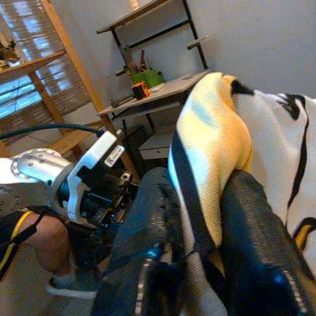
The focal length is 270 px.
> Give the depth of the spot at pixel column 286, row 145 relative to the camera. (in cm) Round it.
11 centimetres
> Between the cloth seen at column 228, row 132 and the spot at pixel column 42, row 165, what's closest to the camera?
The cloth seen at column 228, row 132
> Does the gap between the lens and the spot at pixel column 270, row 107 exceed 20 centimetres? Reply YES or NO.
NO
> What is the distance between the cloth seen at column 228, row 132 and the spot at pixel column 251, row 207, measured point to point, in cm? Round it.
3 centimetres
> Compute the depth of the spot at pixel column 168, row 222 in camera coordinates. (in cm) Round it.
6 centimetres
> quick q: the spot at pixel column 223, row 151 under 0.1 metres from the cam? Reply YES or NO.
YES
